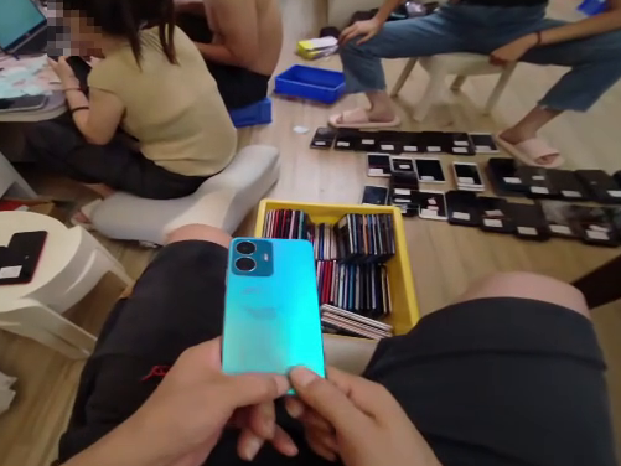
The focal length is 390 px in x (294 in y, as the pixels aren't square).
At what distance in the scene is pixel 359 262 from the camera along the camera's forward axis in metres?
1.066

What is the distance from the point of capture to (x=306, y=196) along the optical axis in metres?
1.288

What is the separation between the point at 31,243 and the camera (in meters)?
0.642

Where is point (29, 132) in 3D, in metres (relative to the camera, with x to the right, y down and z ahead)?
(-0.705, -0.343, 0.813)

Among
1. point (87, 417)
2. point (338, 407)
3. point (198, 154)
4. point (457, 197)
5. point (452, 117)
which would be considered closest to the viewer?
point (338, 407)

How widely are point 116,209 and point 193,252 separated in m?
0.709

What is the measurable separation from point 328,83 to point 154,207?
1107 millimetres

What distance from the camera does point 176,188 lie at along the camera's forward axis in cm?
98.5

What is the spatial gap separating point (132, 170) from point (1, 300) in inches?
20.79

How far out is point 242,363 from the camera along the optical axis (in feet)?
0.948

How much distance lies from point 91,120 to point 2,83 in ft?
1.363

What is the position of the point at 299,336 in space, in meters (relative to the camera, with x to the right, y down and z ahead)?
(-0.012, 0.104, 0.313)

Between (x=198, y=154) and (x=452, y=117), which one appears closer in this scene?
(x=198, y=154)

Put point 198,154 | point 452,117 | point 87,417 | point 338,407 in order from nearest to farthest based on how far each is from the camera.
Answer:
point 338,407, point 87,417, point 198,154, point 452,117

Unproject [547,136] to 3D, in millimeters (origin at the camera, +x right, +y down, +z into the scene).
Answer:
(764, -445, 1606)

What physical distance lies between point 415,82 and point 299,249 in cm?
172.2

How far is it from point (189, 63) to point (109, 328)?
2.484 ft

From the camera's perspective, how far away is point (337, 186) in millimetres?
1363

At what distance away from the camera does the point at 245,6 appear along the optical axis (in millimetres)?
1008

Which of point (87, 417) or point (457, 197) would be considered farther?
point (457, 197)

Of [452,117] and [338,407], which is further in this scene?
[452,117]

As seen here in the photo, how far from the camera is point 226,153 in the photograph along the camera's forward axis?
1.037 m

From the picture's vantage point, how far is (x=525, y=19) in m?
1.315
